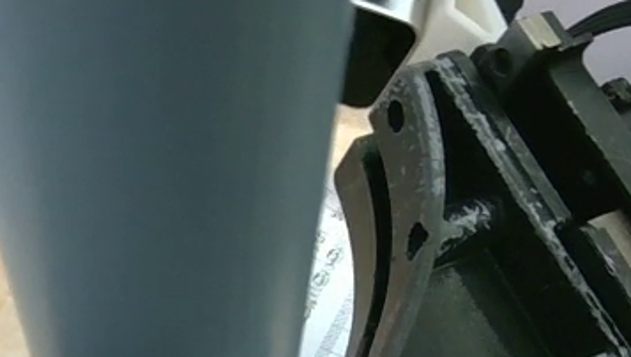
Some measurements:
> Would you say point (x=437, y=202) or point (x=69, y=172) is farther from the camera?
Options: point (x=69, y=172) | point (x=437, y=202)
point (x=437, y=202)
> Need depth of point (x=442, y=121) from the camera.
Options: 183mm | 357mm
183mm
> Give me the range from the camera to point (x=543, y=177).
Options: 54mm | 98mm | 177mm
177mm
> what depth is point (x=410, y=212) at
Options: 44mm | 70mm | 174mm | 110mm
174mm
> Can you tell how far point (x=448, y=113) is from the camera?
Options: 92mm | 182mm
182mm
